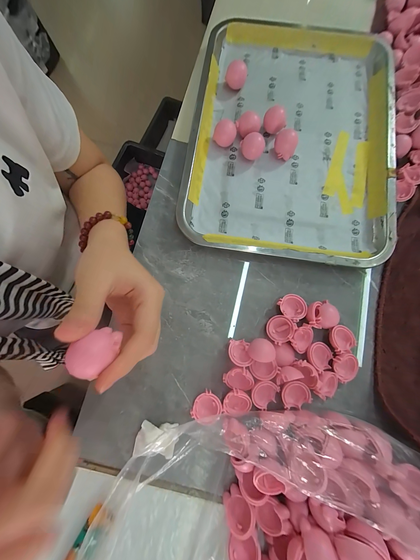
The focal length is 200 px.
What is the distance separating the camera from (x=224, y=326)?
0.772 feet

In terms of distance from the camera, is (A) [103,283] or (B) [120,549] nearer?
(A) [103,283]

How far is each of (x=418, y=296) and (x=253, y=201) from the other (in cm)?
23.5

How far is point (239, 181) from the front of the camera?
0.265 m

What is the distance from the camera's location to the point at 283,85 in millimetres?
290

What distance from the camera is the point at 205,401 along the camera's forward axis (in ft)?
0.686

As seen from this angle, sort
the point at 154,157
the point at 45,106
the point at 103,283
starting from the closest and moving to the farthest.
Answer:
the point at 103,283 < the point at 45,106 < the point at 154,157

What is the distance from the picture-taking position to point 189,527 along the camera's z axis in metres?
0.197

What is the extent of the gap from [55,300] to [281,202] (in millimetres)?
333

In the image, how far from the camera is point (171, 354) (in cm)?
22.9

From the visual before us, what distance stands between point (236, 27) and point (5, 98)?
38.3 centimetres

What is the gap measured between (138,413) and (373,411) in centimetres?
26.0

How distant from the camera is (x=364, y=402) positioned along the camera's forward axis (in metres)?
0.221

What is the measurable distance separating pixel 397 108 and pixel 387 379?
0.358m

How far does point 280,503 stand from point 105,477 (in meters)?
0.176

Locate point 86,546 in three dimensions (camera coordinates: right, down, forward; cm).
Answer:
(-11.5, 24.9, 18.3)

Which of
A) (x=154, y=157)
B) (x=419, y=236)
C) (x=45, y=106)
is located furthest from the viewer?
(x=154, y=157)

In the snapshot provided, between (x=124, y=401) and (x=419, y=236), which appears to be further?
(x=419, y=236)

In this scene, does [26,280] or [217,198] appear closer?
[26,280]

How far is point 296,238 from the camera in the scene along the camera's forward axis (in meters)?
0.253

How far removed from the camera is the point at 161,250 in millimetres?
251

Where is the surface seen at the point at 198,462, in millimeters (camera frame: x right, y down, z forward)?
(-13, 193, 208)

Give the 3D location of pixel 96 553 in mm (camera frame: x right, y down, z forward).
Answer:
(-106, 254, 183)
